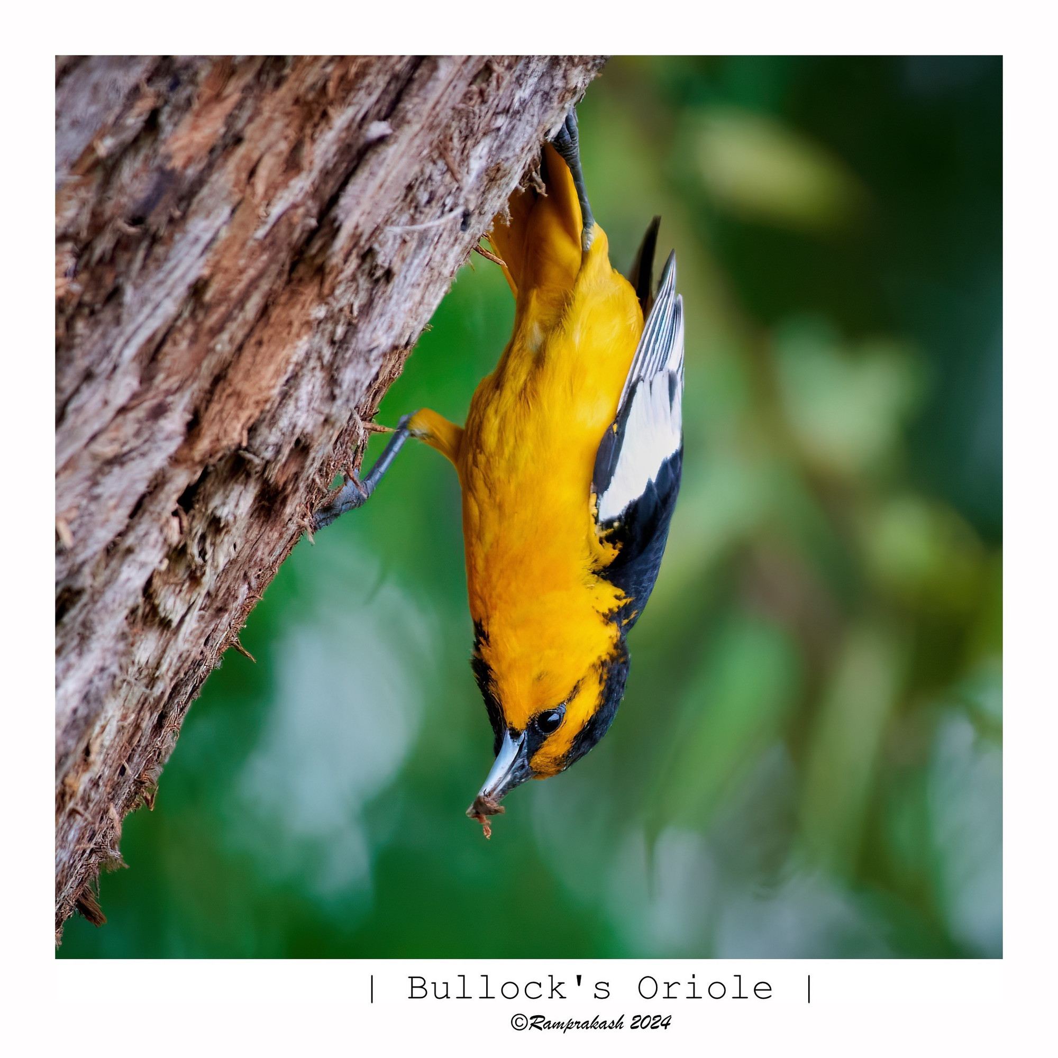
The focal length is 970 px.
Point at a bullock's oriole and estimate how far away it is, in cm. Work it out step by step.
Position in the image: (559, 476)
Edge pixels: (485, 830), (570, 111)
Size in pixels = √((570 − 485)² + (830 − 111)²) = 724 px
Physical size ≈ 15.0 cm
Depth = focal length × physical size ÷ size in pixels = 970 × 15.0 ÷ 724 = 20.1 cm
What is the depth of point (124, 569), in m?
0.143
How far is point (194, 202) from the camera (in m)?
0.137
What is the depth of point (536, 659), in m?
0.198
